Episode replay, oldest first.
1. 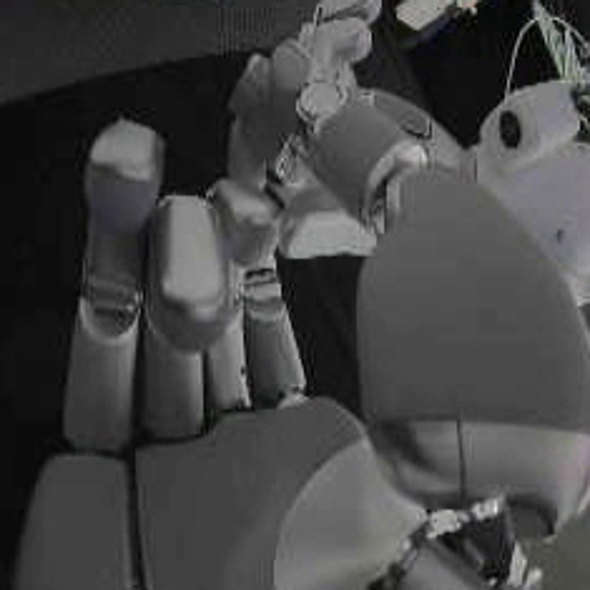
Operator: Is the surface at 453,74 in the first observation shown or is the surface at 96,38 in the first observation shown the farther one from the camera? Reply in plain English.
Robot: Given the surface at 453,74 in the first observation shown and the surface at 96,38 in the first observation shown, the farther one from the lens is the surface at 453,74 in the first observation shown.
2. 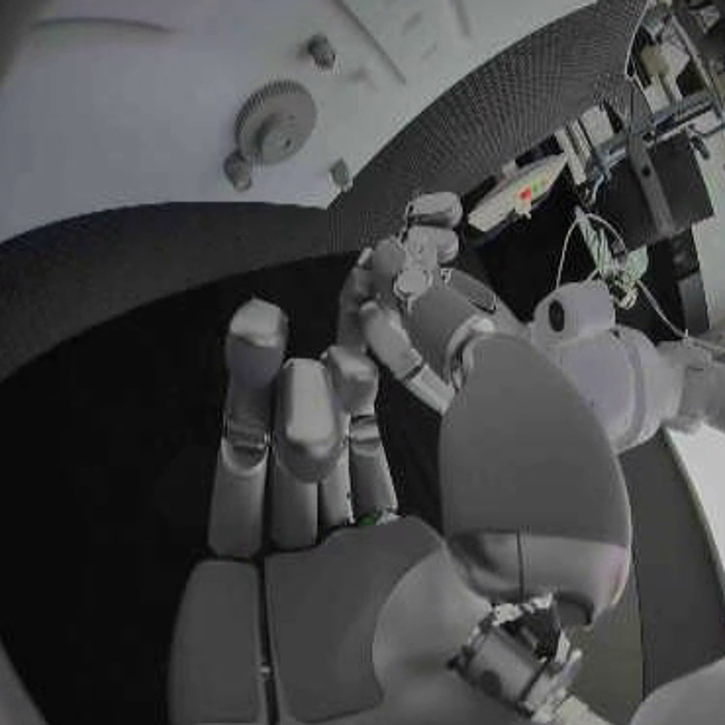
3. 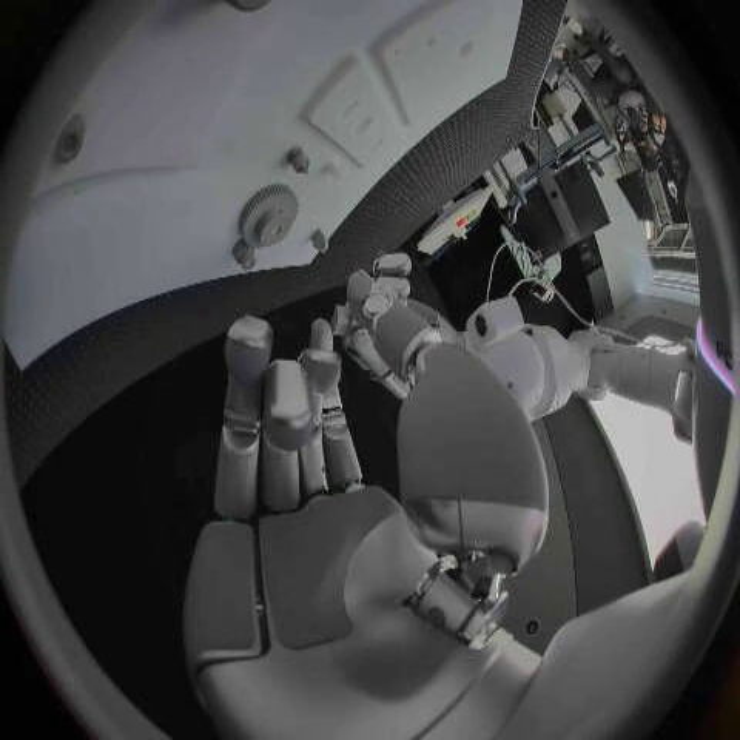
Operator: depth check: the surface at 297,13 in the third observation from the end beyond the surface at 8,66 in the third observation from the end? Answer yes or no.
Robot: Yes
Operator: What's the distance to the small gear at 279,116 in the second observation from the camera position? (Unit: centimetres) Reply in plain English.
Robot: By my estimate, the small gear at 279,116 in the second observation is 14 cm from the camera.
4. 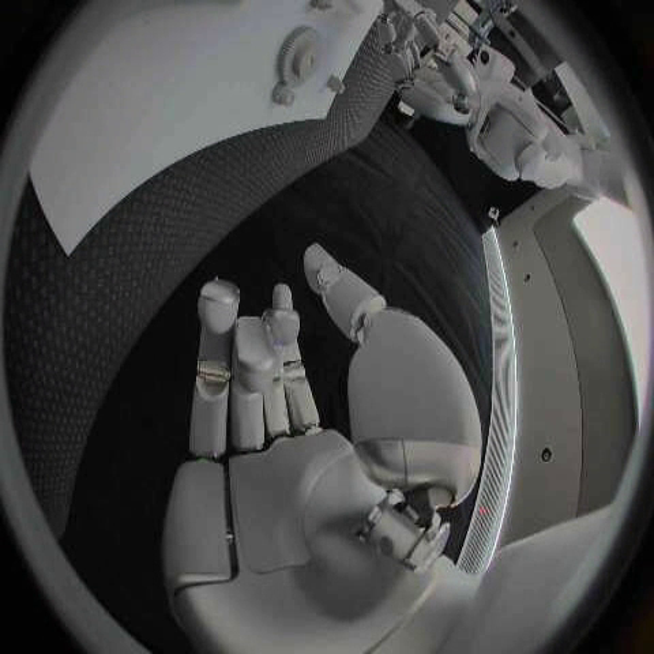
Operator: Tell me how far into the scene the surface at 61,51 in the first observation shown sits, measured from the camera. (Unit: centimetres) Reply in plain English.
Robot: The surface at 61,51 in the first observation shown is at a depth of 22 cm.
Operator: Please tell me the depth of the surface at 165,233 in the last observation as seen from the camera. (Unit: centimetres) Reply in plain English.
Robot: The range from the camera to the surface at 165,233 in the last observation is 14 cm.
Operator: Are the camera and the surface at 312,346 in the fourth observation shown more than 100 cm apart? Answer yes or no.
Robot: No
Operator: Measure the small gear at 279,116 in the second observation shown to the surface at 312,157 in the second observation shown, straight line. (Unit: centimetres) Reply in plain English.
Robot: The small gear at 279,116 in the second observation shown and the surface at 312,157 in the second observation shown are 8 cm apart.
